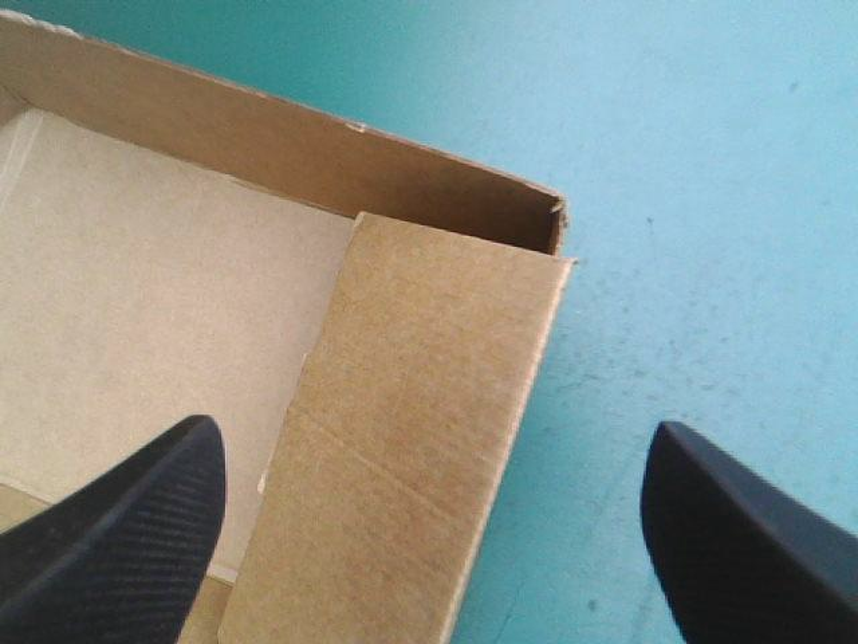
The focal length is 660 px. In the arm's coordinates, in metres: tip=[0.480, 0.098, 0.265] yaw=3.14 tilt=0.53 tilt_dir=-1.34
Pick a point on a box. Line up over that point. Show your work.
Box: pixel (197, 260)
Going straight down, the gripper lands at: (464, 438)
Error right in the picture ~ -0.142 m
Error up in the picture ~ 0.076 m
Picture right, in the arm's axes = (cos(yaw), sin(yaw)) = (cos(3.14), sin(3.14)) = (-1.000, 0.002)
Picture up, in the arm's axes = (-sin(yaw), cos(yaw)) = (-0.002, -1.000)
Move = error right * picture right + error up * picture up = -0.142 * (-1.000, 0.002) + 0.076 * (-0.002, -1.000) = (0.142, -0.076) m
New position = tip + move = (0.480, 0.098) + (0.142, -0.076) = (0.622, 0.022) m
Distance to move = sqrt(0.142**2 + (-0.076)**2) = 0.161 m
Already lined up (within 0.02 m)? 0.161 >= 0.02, so no
